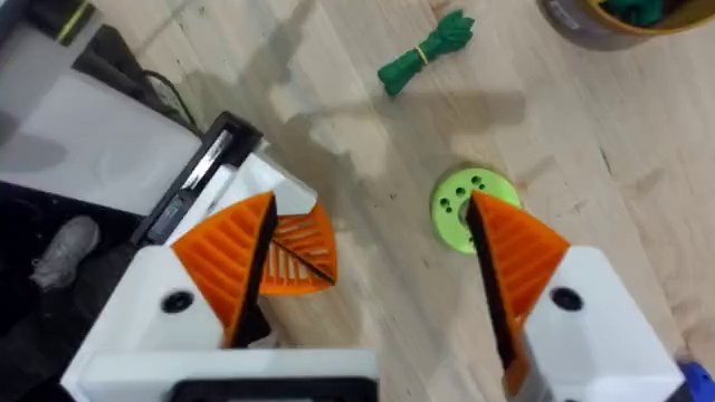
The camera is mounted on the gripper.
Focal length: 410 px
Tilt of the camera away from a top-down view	14°
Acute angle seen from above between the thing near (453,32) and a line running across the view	39°
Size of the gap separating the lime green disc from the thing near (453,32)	3.8 in
